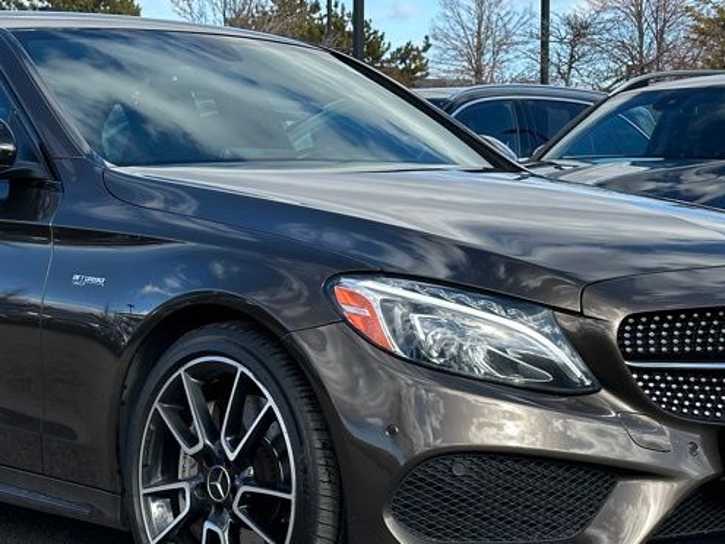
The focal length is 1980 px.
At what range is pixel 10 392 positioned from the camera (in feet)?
17.5

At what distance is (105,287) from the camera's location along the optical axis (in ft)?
16.6

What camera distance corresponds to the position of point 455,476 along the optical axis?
440 cm

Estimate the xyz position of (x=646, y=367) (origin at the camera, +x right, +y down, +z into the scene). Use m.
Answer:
(0.64, 0.22, 4.50)

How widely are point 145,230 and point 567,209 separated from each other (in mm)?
1080

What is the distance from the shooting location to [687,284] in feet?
15.2

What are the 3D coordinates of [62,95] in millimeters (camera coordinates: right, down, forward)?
(-849, -498, 5608)

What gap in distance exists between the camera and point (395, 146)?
20.1 feet

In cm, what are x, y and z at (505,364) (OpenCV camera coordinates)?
(32, 21, 441)

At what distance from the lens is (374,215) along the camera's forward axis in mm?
4773

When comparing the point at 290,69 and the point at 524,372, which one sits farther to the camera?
the point at 290,69

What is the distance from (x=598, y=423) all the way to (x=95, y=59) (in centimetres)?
218

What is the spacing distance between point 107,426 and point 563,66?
113ft

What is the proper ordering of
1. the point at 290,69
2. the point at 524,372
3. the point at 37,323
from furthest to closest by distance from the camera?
the point at 290,69 > the point at 37,323 > the point at 524,372

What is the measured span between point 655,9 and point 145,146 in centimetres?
3589

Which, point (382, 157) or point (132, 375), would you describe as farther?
point (382, 157)

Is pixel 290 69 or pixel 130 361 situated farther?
pixel 290 69

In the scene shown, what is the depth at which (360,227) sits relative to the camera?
468cm

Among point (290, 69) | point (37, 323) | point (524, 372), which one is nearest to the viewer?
point (524, 372)

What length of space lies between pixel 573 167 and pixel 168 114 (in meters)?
5.88

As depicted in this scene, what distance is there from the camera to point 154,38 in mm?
6134

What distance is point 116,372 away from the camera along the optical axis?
16.5 feet

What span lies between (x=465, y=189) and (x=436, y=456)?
1173mm
